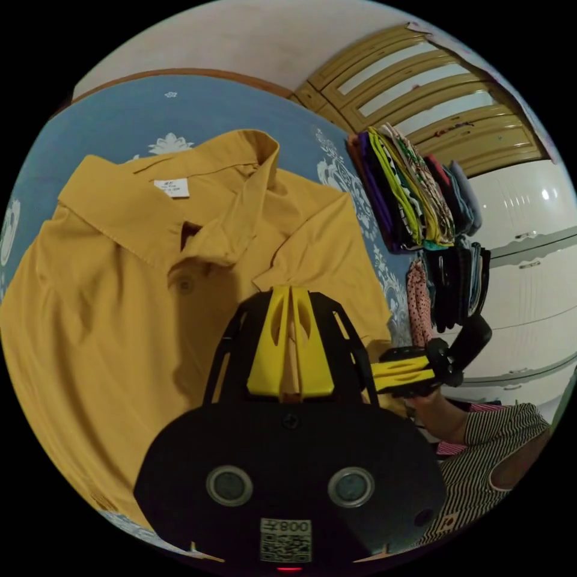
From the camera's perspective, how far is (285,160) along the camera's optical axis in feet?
0.933

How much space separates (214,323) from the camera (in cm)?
16.9

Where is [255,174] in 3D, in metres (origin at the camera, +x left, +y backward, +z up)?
(0.038, -0.154, 0.127)

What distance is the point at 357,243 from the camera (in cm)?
34.0

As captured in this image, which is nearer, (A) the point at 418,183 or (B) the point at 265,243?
(B) the point at 265,243

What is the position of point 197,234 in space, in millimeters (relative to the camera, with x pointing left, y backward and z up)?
(89, -140, 54)

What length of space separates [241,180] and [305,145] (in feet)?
0.934

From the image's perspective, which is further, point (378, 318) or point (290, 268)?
point (378, 318)

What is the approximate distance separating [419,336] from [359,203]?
0.571 meters

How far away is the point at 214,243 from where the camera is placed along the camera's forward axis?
14.0cm

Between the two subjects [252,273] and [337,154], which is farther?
[337,154]

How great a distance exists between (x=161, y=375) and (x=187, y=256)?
0.119 m

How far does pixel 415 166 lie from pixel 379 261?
35.0 cm

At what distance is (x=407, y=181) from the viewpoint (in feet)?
1.272

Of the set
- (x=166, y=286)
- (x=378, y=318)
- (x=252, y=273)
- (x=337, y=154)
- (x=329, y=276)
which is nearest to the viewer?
(x=166, y=286)

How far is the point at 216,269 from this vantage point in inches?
7.00

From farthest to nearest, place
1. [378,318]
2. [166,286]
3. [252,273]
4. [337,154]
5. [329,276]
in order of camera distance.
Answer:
[337,154]
[378,318]
[329,276]
[252,273]
[166,286]

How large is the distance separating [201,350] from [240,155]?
254 millimetres

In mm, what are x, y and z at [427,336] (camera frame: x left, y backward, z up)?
(-607, -590, -198)

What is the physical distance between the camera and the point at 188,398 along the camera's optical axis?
136 mm

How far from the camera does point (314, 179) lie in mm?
328

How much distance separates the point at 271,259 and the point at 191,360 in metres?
0.152

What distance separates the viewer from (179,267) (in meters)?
0.151
